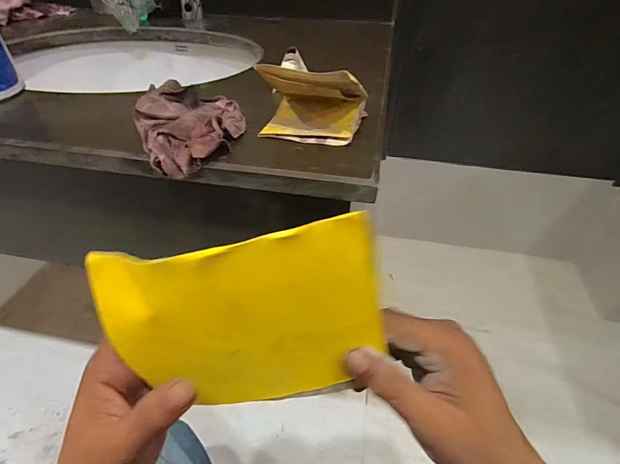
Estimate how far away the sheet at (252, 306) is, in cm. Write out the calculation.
Edge pixels: (102, 331), (378, 287)
Physical size ~ 15.5 cm
Apparent size = sqrt((378 - 102)**2 + (331 - 287)**2) = 279 px
Focal length ~ 350 px
Distance from the camera = focal length * physical size / apparent size = 350 * 15.5 / 279 = 19.4 cm
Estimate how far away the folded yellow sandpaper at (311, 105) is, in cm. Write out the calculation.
Edge pixels: (259, 75), (361, 84)
Physical size ~ 9.7 cm
Apparent size = sqrt((361 - 259)**2 + (84 - 75)**2) = 102 px
Distance from the camera = focal length * physical size / apparent size = 350 * 9.7 / 102 = 33.3 cm
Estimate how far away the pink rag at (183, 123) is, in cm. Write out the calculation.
Edge pixels: (135, 127), (246, 127)
Physical size ~ 10.3 cm
Apparent size = 246 - 135 = 111 px
Distance from the camera = focal length * physical size / apparent size = 350 * 10.3 / 111 = 32.5 cm
